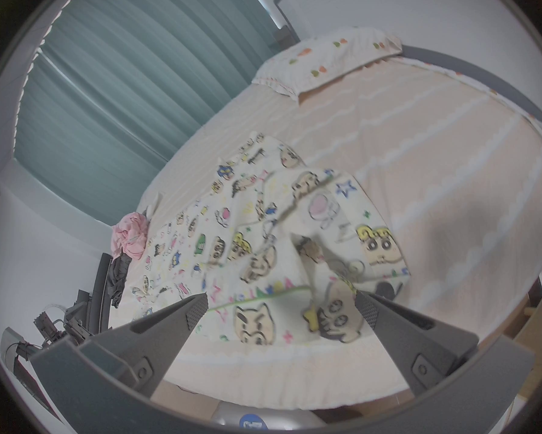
The photo places the point at (271, 261) at a depth of 13.8 cm.
The point at (324, 175) lies at roughly 18.1 cm from the camera.
The depth of the point at (274, 332) is 10.6 cm.
In camera coordinates, the point at (247, 260) has a depth of 16.4 cm.
From the viewpoint of this photo, the point at (212, 312) is 16.2 cm away.
From where the picture was taken, the point at (331, 188) is about 17.7 cm away.
The point at (335, 180) lies at roughly 17.9 cm from the camera.
